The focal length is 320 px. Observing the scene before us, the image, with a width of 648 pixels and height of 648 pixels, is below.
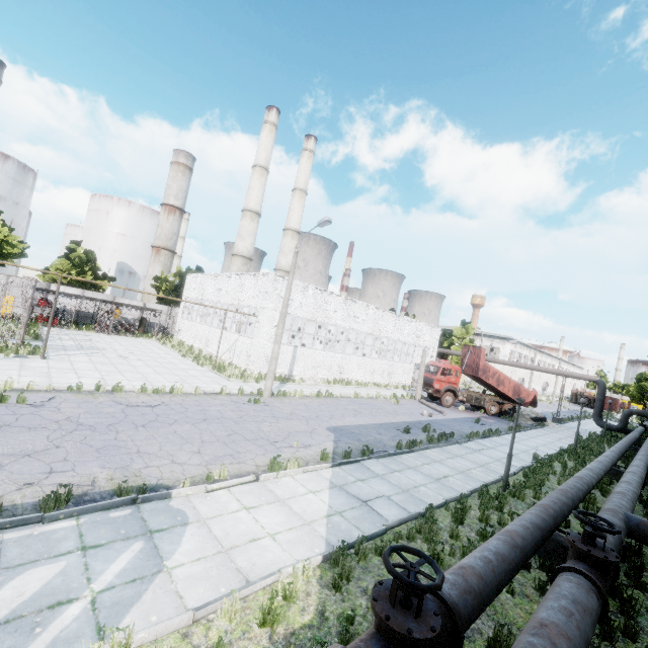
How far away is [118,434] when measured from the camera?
385 inches

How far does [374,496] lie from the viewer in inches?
355

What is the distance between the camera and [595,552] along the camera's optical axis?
5465 millimetres

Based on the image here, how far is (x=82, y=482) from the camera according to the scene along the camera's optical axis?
272 inches

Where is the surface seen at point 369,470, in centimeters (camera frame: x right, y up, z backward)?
(152, -495, -1095)

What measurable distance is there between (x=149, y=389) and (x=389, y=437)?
1131 centimetres

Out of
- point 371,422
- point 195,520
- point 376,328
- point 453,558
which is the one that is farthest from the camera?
point 376,328

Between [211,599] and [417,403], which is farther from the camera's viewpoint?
[417,403]

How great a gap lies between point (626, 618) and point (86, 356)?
964 inches

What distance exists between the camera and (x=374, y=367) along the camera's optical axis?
33.7 metres

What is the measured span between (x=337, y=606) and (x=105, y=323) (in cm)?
3538

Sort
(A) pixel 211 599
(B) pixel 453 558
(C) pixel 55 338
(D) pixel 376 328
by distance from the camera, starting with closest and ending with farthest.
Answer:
(A) pixel 211 599 < (B) pixel 453 558 < (C) pixel 55 338 < (D) pixel 376 328

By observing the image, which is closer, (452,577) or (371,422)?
(452,577)

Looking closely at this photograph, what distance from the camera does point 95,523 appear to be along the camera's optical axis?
590 cm

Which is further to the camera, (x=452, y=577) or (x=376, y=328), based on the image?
(x=376, y=328)

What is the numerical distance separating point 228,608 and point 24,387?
12.4m

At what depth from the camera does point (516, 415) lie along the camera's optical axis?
1158 cm

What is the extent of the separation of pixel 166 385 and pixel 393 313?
2431 cm

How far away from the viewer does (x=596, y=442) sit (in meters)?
22.9

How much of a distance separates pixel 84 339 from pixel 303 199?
34.2 metres

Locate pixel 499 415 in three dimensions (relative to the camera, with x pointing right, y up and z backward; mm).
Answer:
(15579, -8126, -28734)

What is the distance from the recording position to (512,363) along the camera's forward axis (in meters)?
36.1

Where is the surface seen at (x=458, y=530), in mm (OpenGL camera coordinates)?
(3183, -4889, -7688)
